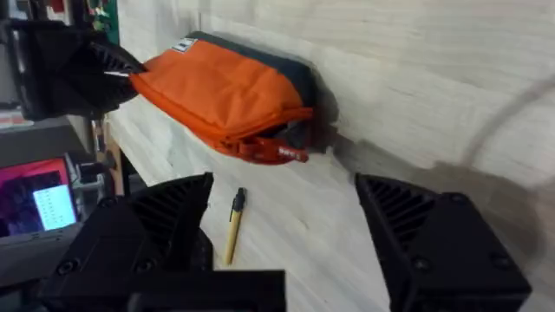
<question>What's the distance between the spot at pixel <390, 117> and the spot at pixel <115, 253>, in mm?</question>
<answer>roughly 181 millimetres</answer>
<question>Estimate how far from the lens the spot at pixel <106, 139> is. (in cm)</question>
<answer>roughly 167.5 centimetres</answer>
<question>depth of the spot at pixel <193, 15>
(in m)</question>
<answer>roughly 0.413 metres</answer>
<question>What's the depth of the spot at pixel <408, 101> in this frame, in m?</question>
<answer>roughly 0.206 metres</answer>
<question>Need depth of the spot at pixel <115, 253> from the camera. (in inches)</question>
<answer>roughly 4.4 inches</answer>
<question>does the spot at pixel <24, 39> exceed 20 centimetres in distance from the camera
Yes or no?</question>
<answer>yes</answer>
